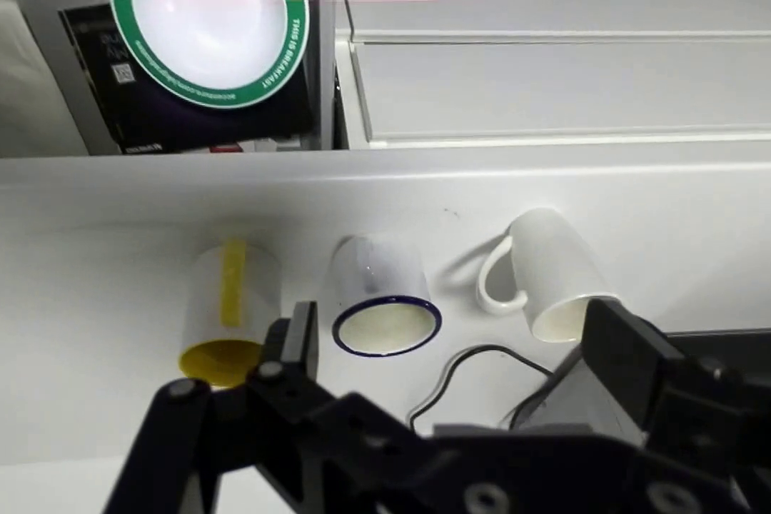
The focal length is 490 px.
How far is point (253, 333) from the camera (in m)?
0.373
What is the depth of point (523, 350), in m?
0.623
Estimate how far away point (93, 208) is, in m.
0.382
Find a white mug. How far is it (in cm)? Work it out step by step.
Position in the image: (389, 318)
Edge pixels: (385, 236), (387, 356)
Apparent size = sqrt((387 - 385)^2 + (356 - 236)^2) = 120 px
True size ≈ 10.7 cm
Distance = focal length * true size / apparent size = 490 * 10.7 / 120 = 43.7 cm
